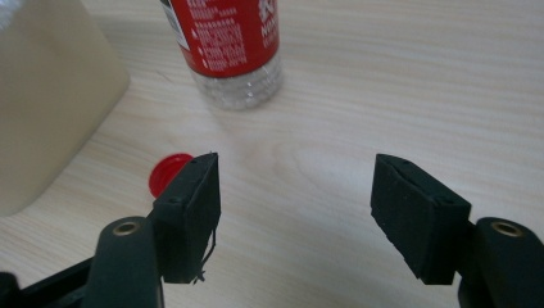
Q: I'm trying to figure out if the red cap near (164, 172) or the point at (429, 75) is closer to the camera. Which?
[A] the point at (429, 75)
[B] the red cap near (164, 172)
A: B
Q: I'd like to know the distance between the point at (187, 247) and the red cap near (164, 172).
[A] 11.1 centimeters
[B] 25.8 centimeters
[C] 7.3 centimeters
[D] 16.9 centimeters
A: A
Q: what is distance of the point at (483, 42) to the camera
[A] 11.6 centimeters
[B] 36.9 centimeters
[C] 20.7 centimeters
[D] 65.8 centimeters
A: C
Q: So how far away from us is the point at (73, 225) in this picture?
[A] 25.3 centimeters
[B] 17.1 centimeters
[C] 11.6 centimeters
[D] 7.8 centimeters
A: B
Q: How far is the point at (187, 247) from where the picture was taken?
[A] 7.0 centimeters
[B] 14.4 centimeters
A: A
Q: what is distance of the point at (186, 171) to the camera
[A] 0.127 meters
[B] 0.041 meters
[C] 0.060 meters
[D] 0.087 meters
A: D
